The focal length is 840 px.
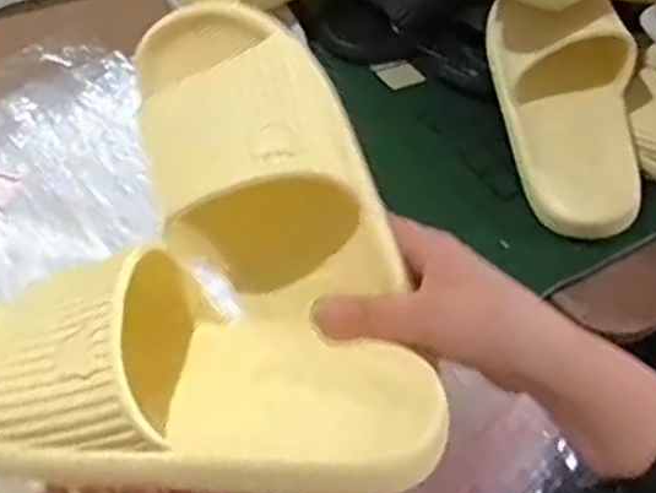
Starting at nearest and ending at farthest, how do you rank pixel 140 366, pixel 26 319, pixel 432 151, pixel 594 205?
pixel 26 319
pixel 140 366
pixel 594 205
pixel 432 151

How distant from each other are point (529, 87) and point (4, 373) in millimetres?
459

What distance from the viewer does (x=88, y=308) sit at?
407 mm

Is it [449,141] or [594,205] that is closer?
[594,205]

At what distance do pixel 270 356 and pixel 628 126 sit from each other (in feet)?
1.309

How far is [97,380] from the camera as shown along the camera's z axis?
38.7 cm

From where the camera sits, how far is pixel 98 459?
15.35 inches

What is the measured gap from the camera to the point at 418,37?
77.2cm

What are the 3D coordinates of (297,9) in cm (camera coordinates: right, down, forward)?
(-3.1, -24.2, 82.5)

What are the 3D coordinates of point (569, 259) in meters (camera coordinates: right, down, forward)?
(0.187, 0.008, 0.653)

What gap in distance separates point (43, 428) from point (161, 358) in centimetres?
9.4

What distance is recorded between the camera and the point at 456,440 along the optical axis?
0.514m

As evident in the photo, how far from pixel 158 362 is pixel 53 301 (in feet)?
0.249

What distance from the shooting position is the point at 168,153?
44.6 cm

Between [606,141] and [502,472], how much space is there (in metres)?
0.287

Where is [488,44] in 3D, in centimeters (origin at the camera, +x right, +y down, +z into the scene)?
(14.5, -18.2, 73.2)

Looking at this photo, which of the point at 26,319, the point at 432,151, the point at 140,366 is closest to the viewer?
the point at 26,319

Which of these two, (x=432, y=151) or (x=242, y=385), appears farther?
(x=432, y=151)

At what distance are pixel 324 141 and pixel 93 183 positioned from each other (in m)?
0.242

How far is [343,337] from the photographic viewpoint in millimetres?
436

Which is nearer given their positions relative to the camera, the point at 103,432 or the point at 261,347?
the point at 103,432

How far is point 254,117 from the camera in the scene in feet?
1.420

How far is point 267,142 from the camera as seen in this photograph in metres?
0.426
